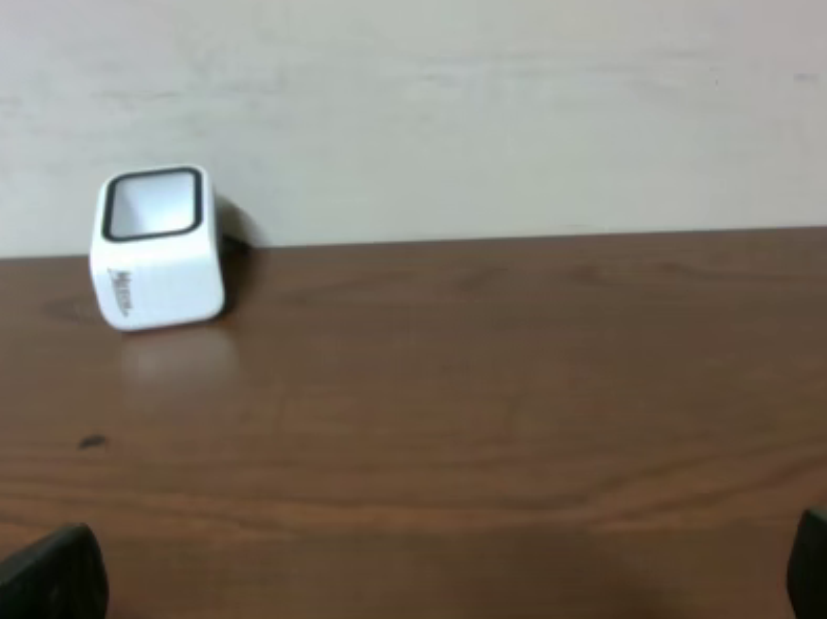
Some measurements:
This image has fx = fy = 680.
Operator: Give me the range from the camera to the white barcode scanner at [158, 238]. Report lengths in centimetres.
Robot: 48 centimetres
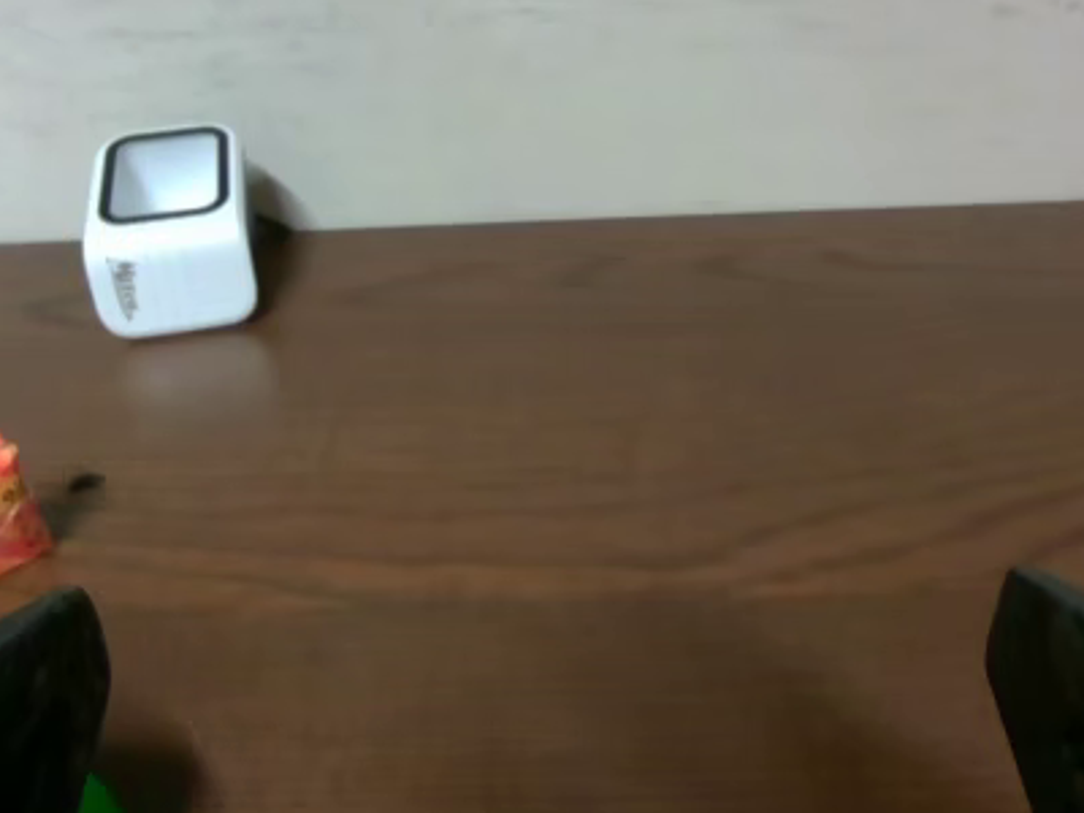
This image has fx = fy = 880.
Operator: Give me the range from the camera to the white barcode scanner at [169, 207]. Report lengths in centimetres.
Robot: 50 centimetres
